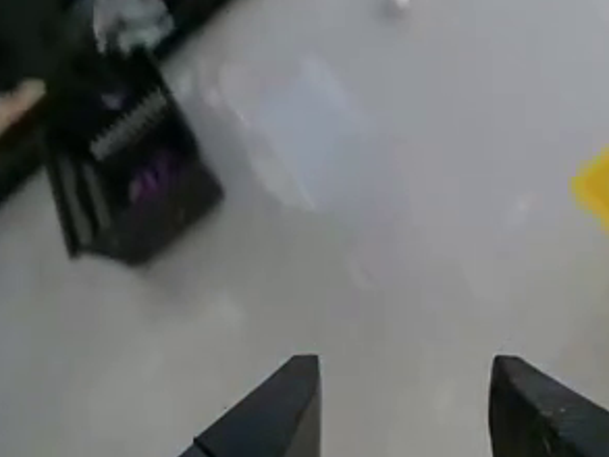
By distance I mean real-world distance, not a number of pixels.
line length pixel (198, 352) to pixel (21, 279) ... 22 centimetres.
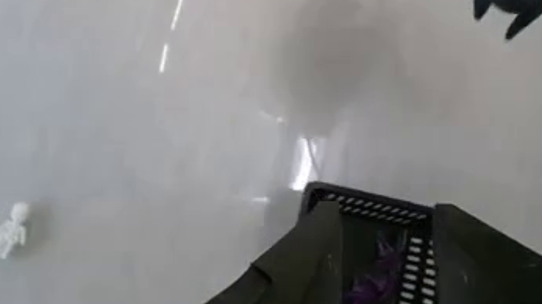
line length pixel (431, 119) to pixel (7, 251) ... 32 centimetres.
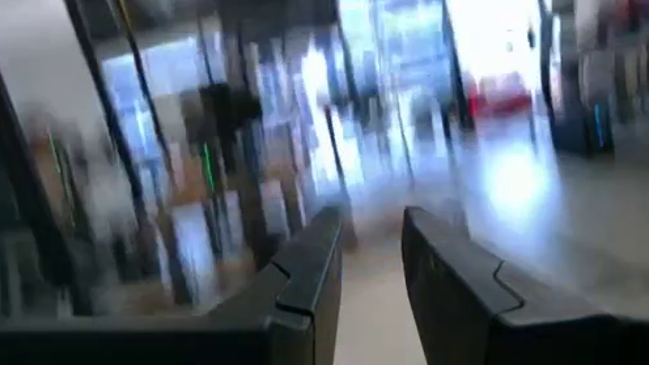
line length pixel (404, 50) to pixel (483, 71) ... 76 centimetres.
